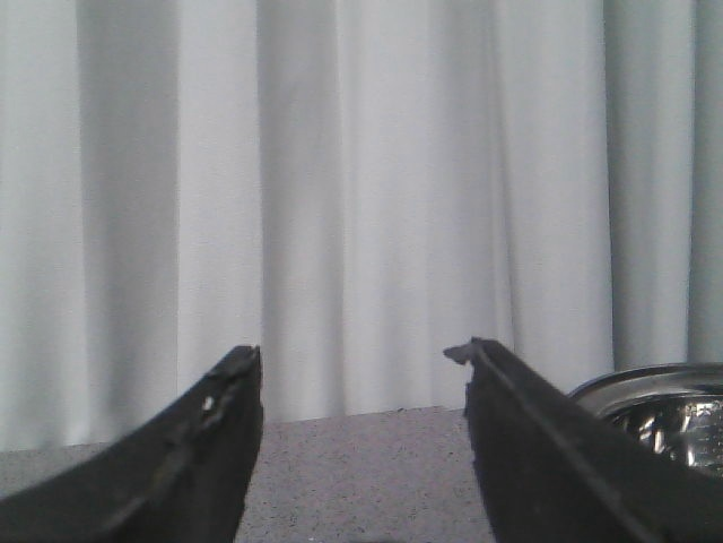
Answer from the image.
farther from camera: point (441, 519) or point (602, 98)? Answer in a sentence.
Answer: Point (602, 98) is deeper.
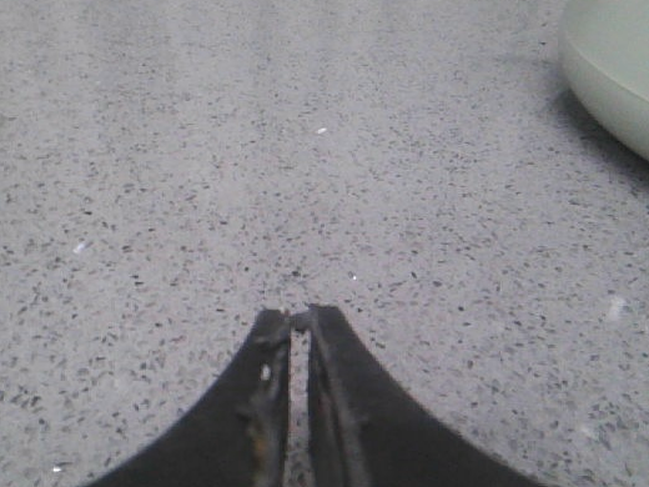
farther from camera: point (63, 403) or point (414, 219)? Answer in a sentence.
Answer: Point (414, 219) is deeper.
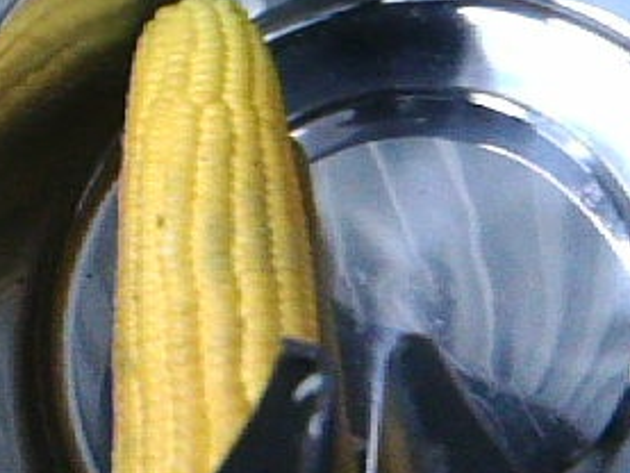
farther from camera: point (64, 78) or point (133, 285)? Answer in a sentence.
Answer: Point (64, 78) is deeper.
